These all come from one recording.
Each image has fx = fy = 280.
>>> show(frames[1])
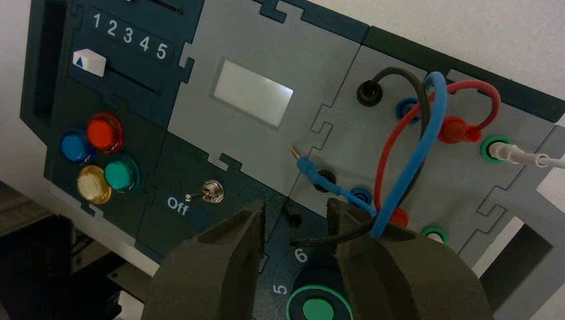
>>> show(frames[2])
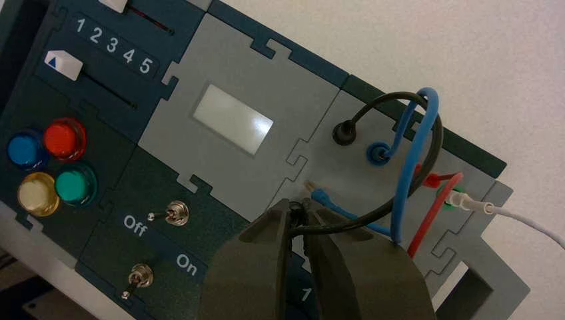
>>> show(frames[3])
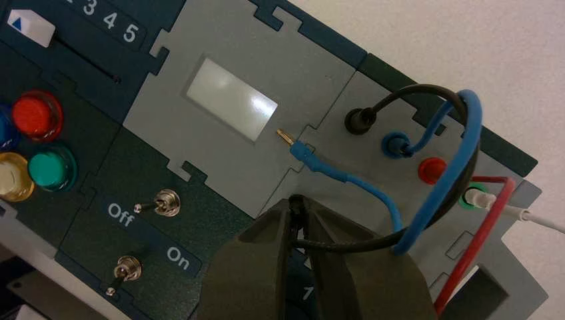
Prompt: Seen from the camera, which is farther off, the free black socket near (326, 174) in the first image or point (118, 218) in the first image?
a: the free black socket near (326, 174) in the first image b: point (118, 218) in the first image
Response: b

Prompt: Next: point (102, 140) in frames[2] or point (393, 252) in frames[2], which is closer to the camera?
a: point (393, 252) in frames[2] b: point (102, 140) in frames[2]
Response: a

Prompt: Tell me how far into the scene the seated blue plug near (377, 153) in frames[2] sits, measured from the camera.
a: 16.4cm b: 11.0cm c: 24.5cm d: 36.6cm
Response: a

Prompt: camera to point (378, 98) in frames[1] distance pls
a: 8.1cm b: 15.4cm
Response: b

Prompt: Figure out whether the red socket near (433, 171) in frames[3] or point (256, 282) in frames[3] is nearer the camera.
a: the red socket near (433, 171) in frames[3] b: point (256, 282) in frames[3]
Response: b

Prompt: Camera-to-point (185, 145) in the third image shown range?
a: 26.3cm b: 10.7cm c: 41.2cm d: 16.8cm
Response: d

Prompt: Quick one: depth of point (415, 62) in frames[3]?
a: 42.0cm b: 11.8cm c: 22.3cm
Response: c

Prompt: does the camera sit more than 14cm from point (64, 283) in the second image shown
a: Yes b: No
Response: a

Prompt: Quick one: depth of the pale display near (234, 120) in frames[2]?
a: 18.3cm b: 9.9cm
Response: a

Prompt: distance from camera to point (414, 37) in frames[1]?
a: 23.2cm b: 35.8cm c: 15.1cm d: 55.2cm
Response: c

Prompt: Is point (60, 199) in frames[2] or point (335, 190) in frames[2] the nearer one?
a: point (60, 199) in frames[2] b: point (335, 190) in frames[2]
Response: b

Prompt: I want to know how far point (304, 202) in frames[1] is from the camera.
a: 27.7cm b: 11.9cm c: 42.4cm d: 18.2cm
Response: d

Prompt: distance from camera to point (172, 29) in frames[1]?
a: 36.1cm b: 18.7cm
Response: b

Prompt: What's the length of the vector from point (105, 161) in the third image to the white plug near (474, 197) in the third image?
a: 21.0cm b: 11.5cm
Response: a

